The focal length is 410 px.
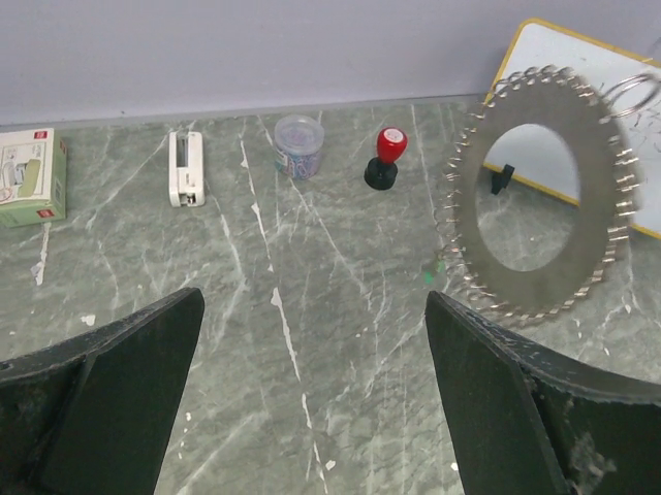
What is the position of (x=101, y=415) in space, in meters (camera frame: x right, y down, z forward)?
(-0.049, 0.036, 0.086)

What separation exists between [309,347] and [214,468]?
13.2 cm

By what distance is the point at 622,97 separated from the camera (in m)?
0.526

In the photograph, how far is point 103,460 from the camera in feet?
0.287

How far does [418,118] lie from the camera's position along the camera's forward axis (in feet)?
2.020

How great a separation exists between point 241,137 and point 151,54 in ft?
0.472

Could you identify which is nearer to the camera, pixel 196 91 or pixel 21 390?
pixel 21 390

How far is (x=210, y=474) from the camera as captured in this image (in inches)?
12.87

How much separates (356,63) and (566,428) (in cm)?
60.0

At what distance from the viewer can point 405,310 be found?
0.434m

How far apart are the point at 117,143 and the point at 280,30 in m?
0.251

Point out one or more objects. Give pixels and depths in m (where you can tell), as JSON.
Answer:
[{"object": "table", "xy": [311, 268], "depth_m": 0.445}, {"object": "whiteboard", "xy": [599, 57], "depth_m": 0.529}, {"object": "keyring", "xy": [537, 276]}]

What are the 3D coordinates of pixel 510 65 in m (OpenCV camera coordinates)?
(0.245, -0.250, 0.541)

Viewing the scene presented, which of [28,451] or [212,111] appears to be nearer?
[28,451]

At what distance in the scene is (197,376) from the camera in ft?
1.203

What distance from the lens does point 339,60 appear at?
573mm

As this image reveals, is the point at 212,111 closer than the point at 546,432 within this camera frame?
No

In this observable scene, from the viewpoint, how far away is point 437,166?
564mm
